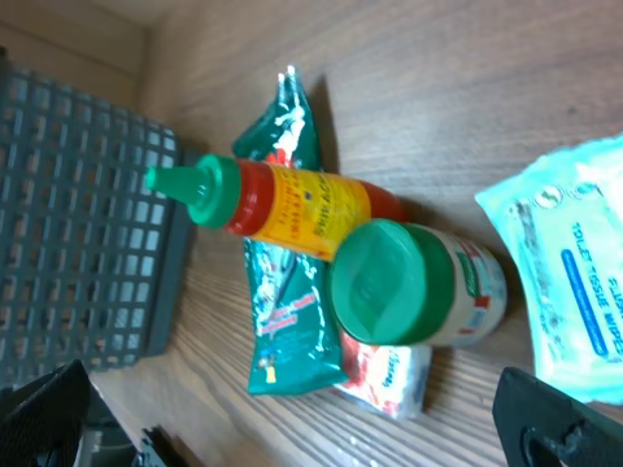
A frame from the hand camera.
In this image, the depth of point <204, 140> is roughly 61 centimetres.
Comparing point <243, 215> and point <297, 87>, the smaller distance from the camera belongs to point <243, 215>.
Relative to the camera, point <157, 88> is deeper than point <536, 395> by 73 centimetres.
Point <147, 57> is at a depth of 90 centimetres.
